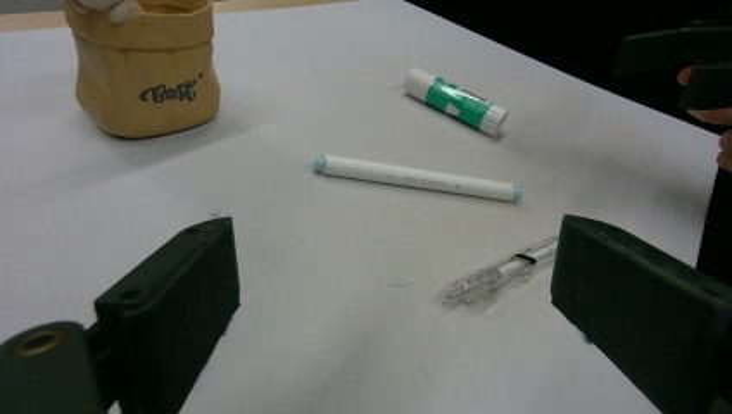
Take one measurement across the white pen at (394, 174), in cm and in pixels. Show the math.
Real size ≈ 14.4 cm
Endpoints: (314, 162), (521, 194)
Size in the image = √((521 - 314)² + (194 - 162)²) = 209 px
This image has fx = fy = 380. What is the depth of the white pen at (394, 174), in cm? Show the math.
Distance = focal length · real size / size in the image = 380 · 14.4 / 209 = 26.2 cm
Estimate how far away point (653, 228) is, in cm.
27.8
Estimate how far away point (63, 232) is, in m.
0.177
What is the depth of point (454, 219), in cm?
24.0
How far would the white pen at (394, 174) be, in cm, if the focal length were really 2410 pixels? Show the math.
Distance = focal length · real size / size in the image = 2410 · 14.4 / 209 = 166.0 cm
